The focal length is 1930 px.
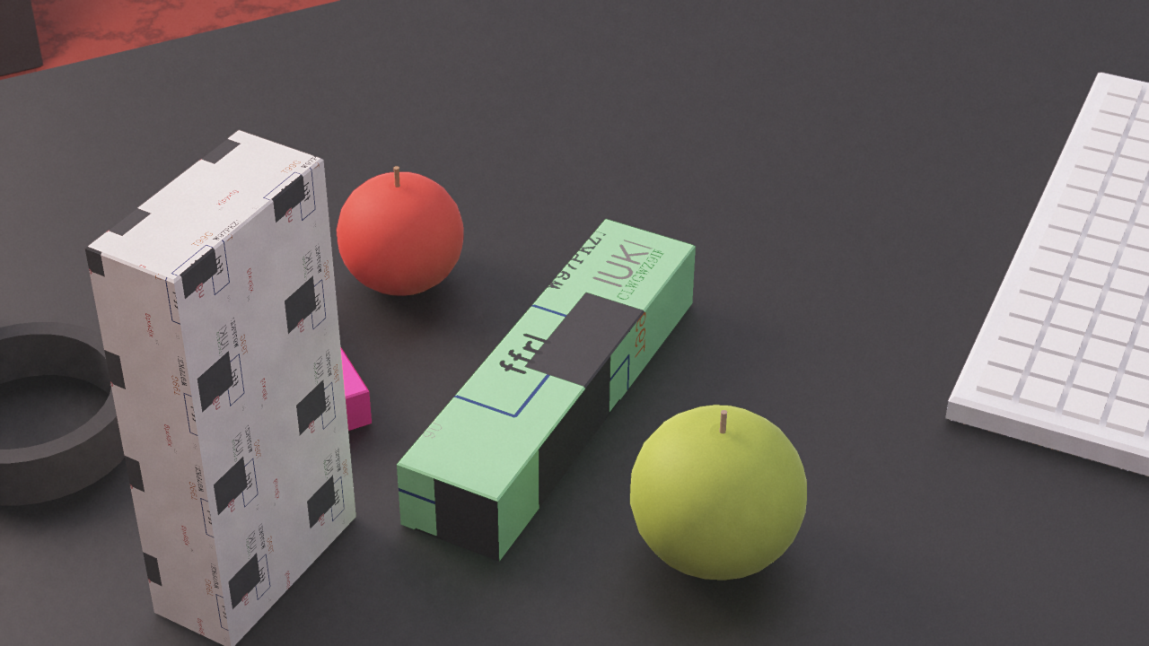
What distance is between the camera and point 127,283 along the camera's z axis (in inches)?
25.46

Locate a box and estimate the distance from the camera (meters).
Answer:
(228, 380), 0.682 meters

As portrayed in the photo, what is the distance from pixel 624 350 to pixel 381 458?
0.379 ft

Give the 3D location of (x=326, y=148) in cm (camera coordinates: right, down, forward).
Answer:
(-13.1, -9.2, 101.8)

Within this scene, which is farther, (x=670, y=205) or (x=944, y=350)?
(x=670, y=205)

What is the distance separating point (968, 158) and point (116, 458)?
1.536 feet

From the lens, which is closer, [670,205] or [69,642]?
[69,642]

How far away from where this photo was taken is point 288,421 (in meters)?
0.728

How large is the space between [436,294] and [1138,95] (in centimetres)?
40.0

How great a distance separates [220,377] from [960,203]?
45.0 cm

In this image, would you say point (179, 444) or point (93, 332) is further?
point (93, 332)

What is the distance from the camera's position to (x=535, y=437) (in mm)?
790

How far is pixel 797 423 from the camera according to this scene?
0.851 m

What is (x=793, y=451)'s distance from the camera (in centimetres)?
75.8

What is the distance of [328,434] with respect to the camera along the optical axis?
2.490 ft

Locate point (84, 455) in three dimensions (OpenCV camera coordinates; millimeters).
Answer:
(-205, 55, 807)

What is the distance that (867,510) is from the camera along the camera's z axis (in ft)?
2.650

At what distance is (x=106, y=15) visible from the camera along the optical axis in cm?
242.6
